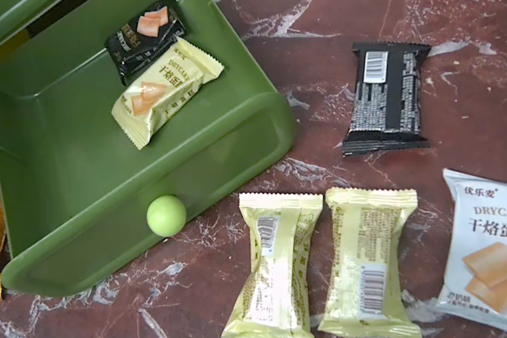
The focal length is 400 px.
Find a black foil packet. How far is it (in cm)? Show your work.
Position in the image: (385, 126)
Edge pixels: (385, 150), (386, 42)
Size in pixels = sqrt((386 - 385)^2 + (150 - 42)^2) = 108 px
True size: about 7.5 cm
Depth = focal length * true size / size in pixels = 400 * 7.5 / 108 = 27.8 cm
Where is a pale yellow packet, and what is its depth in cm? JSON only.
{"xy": [366, 313], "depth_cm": 20.7}
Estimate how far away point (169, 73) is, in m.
0.32
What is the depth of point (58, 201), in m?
0.32
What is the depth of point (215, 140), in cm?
22.9
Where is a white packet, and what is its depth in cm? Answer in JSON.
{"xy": [491, 281], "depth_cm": 20.5}
